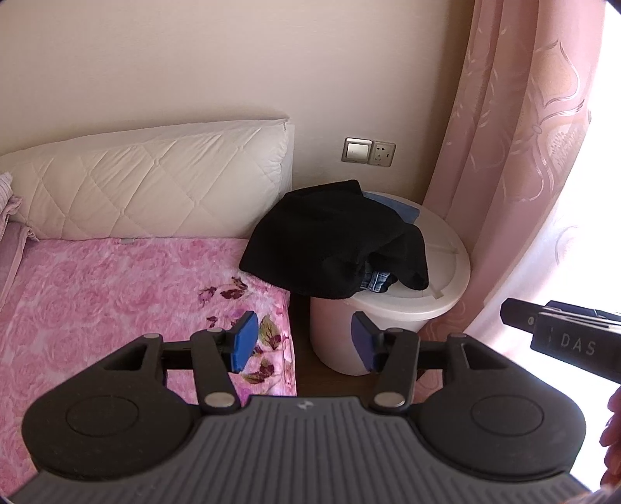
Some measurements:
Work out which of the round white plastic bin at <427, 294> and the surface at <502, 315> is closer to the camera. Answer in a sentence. Weighing the round white plastic bin at <427, 294> against the surface at <502, 315> for camera distance, the nearer is the surface at <502, 315>.
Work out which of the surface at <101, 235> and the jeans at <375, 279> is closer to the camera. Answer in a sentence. Weighing the surface at <101, 235> against the jeans at <375, 279> for camera distance, the nearer is the jeans at <375, 279>.
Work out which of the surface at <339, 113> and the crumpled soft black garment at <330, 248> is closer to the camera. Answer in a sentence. Weighing the surface at <339, 113> against the crumpled soft black garment at <330, 248> for camera distance, the nearer is the crumpled soft black garment at <330, 248>.
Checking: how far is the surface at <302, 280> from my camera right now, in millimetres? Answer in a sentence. Relative to the camera, the surface at <302, 280> sits at a depth of 630 mm.
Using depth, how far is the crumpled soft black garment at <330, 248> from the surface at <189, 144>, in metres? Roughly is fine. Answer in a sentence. The straight-line distance between the crumpled soft black garment at <330, 248> and the surface at <189, 144> is 0.44 m.
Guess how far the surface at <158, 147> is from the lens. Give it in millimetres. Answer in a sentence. Seen from the camera, the surface at <158, 147> lies at a depth of 654 mm.
